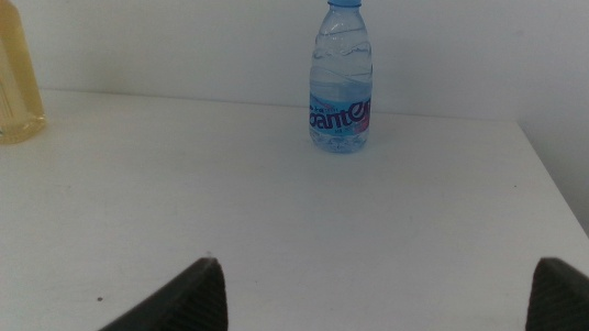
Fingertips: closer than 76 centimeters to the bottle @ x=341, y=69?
Yes.
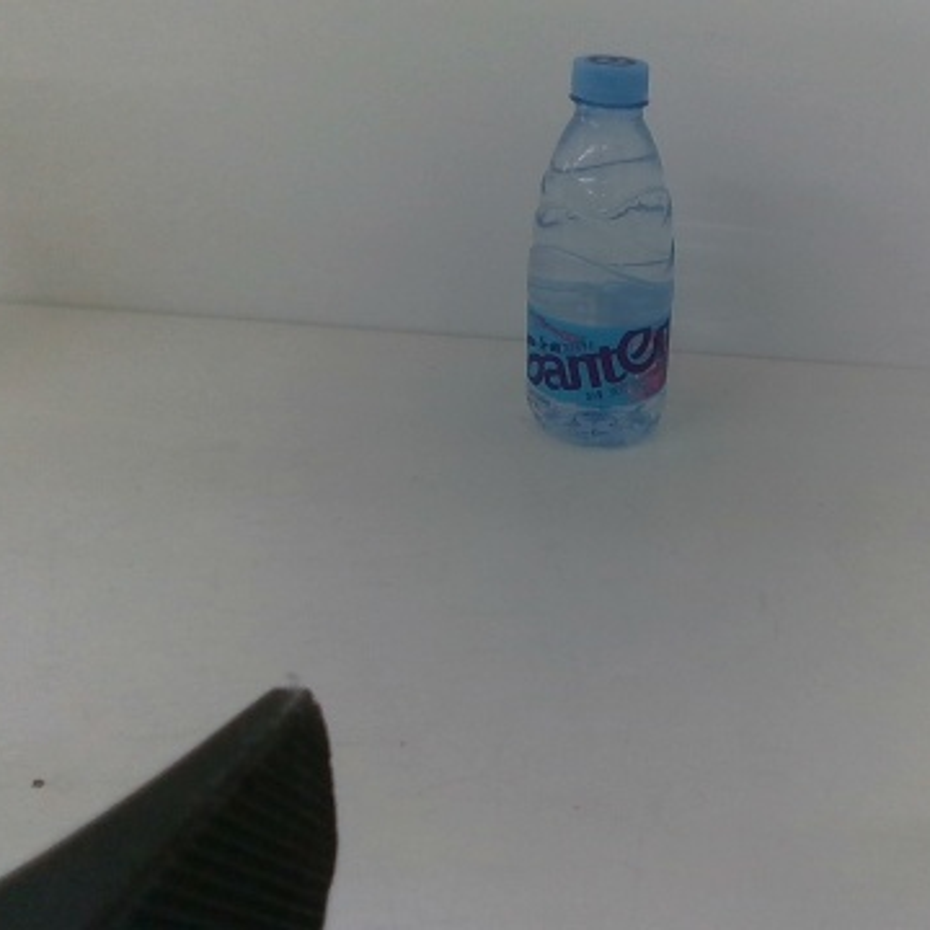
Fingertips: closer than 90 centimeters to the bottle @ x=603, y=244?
Yes.
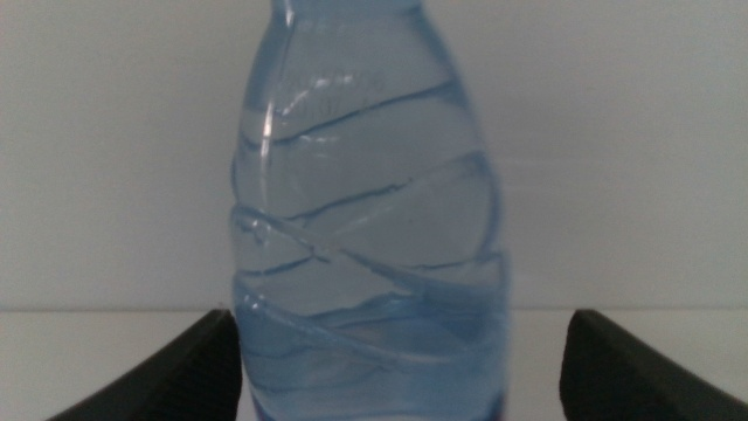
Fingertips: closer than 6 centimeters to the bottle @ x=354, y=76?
No.
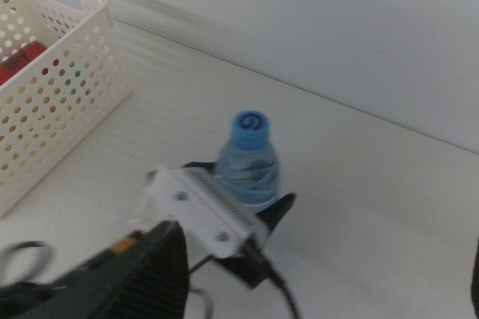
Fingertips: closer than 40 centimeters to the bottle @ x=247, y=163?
Yes.
